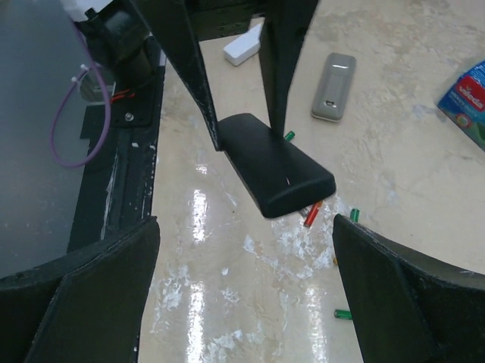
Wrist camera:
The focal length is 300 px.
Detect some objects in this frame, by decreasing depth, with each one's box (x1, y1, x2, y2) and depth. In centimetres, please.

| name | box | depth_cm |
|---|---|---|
| gray rectangular case | [311, 53, 356, 122] | 45.9 |
| blue and red packet | [437, 60, 485, 150] | 42.4 |

